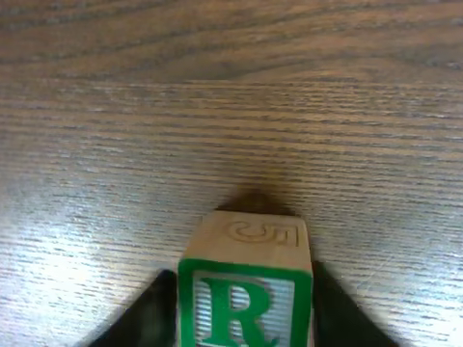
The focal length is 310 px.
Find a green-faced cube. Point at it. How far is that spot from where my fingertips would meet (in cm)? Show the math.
Where the fingertips would meet: at (230, 284), depth ≈ 9.5 cm
Green-faced cube: at (245, 290), depth ≈ 6.9 cm
Forward = object depth - fingertip depth = 6.9 - 9.5 = -2.6 cm
Right of the fingertips ≈ 0.4 cm
Down from the fingertips ≈ -0.8 cm
Total distance = sqrt(forward^2 + right^2 + down^2) = sqrt((-2.6)^2 + 0.4^2 + (-0.8)^2) = 2.7 cm
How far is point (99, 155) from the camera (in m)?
0.10
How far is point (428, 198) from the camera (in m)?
0.09
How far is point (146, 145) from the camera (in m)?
0.10
